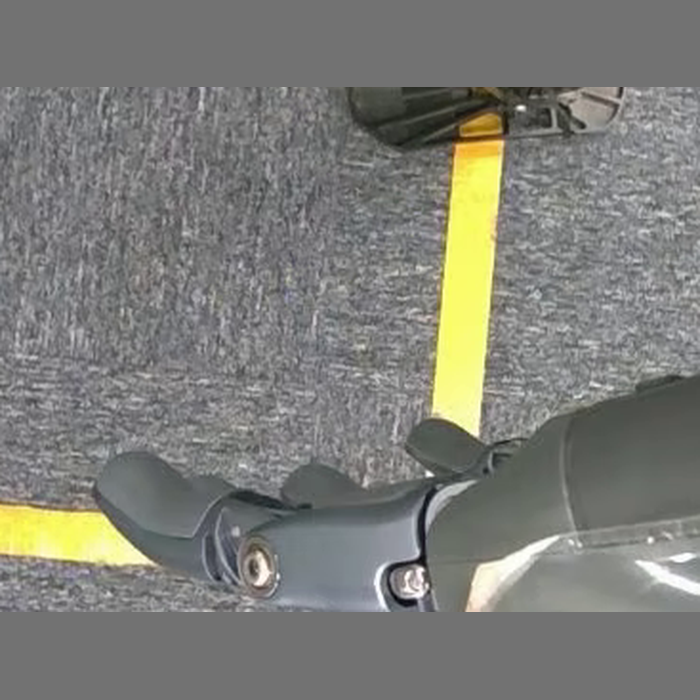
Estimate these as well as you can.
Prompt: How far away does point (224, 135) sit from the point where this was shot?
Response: 47.1 cm, roughly.

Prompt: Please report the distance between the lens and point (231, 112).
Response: The camera is 47.1 cm from point (231, 112).

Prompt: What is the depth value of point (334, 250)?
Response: I'd estimate 47.7 cm.

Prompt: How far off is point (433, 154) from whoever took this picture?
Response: 47.9 cm.

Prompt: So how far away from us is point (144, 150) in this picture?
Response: The depth is 46.8 cm.

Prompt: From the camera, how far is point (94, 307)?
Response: It's about 46.9 cm away.

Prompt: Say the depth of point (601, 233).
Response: I'd say 49.5 cm.

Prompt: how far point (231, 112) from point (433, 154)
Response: The distance is about 12.1 cm.

